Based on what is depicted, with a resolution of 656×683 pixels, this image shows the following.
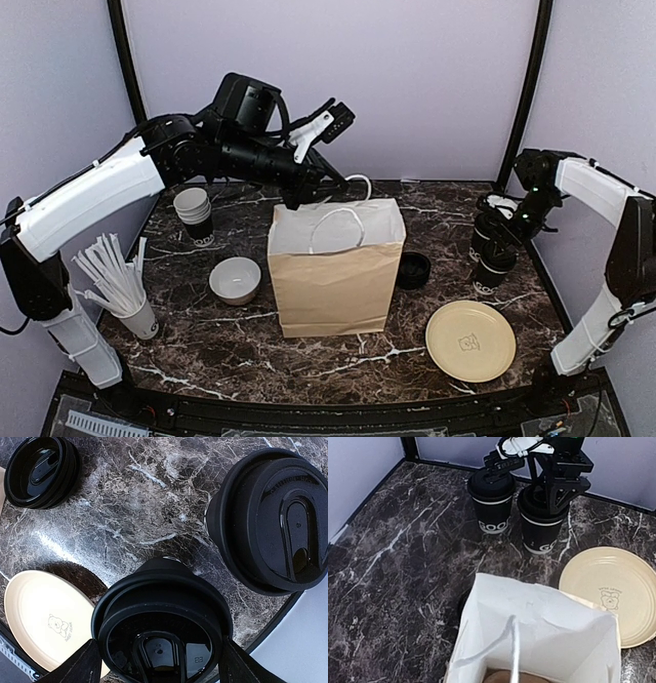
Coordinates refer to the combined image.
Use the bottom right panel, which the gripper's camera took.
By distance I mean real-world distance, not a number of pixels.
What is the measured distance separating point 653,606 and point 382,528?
573mm

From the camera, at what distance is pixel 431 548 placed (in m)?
0.570

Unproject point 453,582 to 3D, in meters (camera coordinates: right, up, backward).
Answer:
(-0.069, -0.041, -0.520)

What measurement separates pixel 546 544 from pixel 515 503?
0.509 ft

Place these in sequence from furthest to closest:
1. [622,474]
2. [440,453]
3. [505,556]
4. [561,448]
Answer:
[440,453] > [622,474] > [505,556] > [561,448]

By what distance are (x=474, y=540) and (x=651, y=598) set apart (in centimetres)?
36.0

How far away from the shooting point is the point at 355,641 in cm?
45.8

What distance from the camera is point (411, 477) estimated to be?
2.339 feet

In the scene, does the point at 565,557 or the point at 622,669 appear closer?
the point at 622,669

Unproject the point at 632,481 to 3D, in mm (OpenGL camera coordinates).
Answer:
(344, 194, -631)

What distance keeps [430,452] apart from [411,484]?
17.3 centimetres

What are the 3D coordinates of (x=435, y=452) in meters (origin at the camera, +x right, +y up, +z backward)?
(-0.167, 0.316, -0.803)

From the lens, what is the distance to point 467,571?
0.532 metres

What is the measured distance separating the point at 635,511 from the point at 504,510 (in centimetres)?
32.1

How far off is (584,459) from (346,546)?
0.510 m

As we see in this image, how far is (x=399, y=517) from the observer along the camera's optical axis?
62.8 cm

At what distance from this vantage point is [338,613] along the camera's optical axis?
0.490m

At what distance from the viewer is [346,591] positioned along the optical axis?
1.704 ft

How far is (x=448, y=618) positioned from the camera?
480 mm

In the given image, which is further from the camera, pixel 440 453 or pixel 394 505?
pixel 440 453

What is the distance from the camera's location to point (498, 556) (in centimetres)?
55.0

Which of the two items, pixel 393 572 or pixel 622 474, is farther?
pixel 622 474

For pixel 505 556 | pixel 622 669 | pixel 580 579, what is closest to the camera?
pixel 622 669
